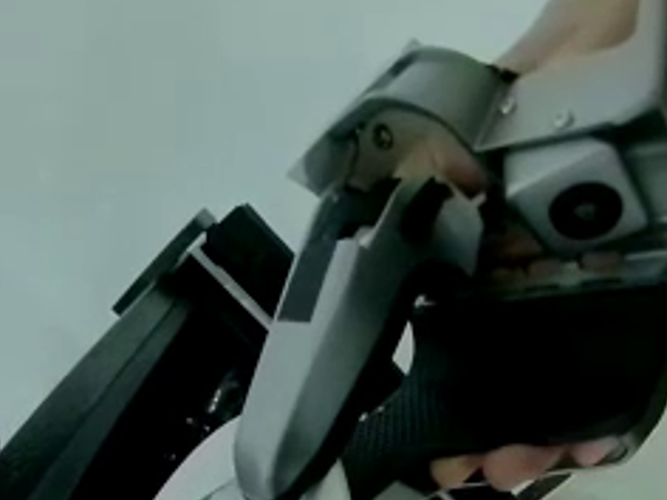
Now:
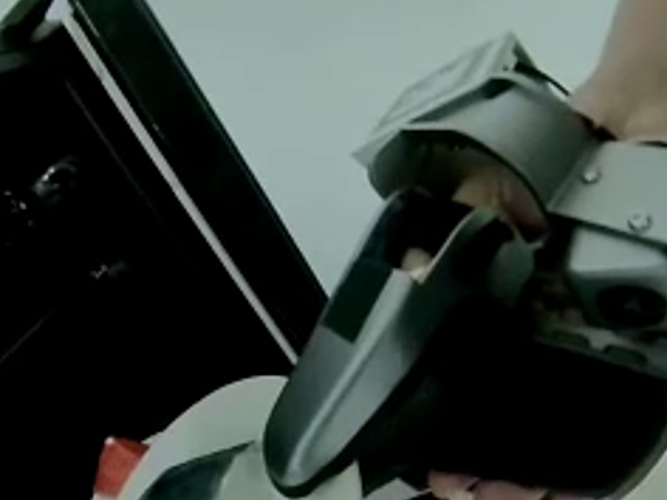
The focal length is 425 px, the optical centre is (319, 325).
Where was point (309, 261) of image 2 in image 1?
hidden
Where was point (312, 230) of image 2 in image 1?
hidden
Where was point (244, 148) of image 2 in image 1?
hidden
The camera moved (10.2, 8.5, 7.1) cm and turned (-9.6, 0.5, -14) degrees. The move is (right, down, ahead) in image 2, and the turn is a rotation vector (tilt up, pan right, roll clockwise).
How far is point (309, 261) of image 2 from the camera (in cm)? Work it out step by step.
Same point in image 1: hidden, so can't triangulate
Estimated depth ≈ 35.2 cm
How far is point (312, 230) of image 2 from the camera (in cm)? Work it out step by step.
Same point in image 1: hidden, so can't triangulate
Estimated depth ≈ 34.3 cm
